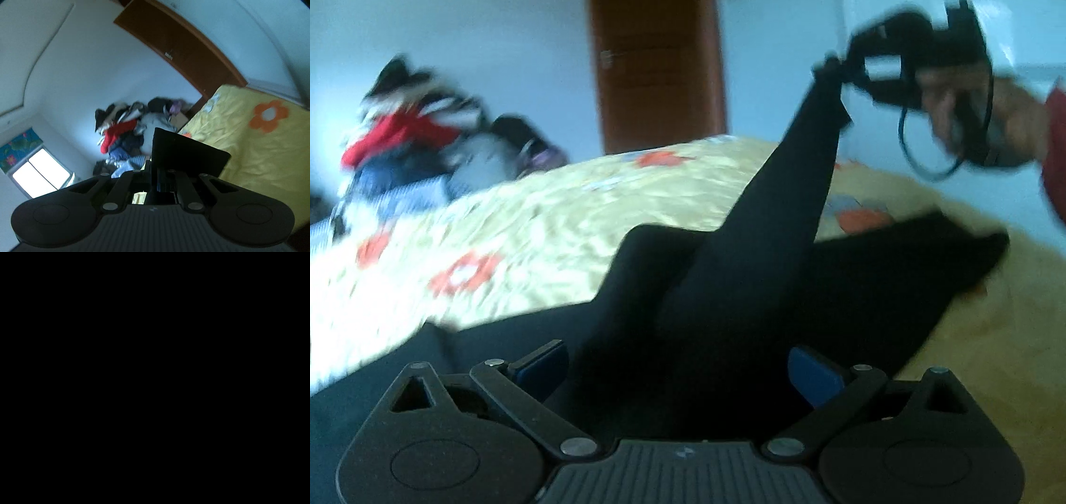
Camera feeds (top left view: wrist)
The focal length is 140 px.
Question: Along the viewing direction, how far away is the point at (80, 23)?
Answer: It's roughly 1844 mm from the lens.

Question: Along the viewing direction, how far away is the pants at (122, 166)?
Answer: It's roughly 1126 mm from the lens.

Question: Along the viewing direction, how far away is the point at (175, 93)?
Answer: It's roughly 2274 mm from the lens.

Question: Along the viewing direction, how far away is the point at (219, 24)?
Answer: It's roughly 628 mm from the lens.

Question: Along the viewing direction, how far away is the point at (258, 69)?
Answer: It's roughly 702 mm from the lens.

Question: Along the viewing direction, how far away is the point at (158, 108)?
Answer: It's roughly 2178 mm from the lens.

